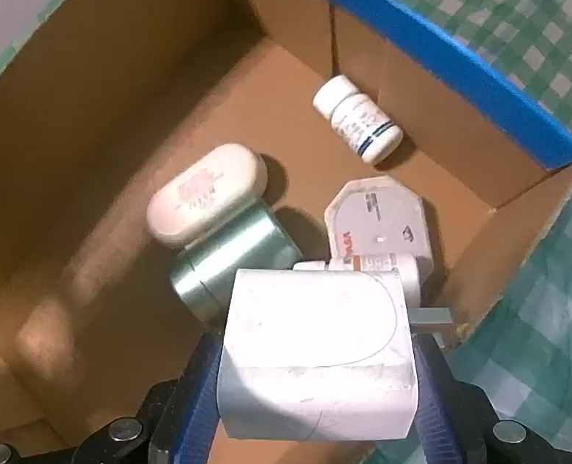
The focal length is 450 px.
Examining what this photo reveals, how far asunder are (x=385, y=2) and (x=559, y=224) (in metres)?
0.175

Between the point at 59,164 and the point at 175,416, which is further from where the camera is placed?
the point at 59,164

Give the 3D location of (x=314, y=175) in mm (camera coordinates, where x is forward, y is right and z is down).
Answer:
(264, 16, -34)

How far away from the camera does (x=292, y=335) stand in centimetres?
11.8

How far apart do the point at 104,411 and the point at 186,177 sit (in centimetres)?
15.9

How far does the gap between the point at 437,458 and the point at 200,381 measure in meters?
0.055

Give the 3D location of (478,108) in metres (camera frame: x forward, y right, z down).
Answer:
(0.167, 0.078, -0.051)

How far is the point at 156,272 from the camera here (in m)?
0.268

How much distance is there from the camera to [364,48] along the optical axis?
20.2 cm

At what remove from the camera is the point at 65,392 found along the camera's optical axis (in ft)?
0.867

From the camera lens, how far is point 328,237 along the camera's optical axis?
0.257 meters

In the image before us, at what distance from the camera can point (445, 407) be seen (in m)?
0.085

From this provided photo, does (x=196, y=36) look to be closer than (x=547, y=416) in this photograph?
No

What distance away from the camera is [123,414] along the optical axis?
25.7 centimetres

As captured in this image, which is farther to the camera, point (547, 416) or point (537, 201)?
point (547, 416)

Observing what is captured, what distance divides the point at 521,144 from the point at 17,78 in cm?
23.7

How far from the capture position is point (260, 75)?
278 millimetres
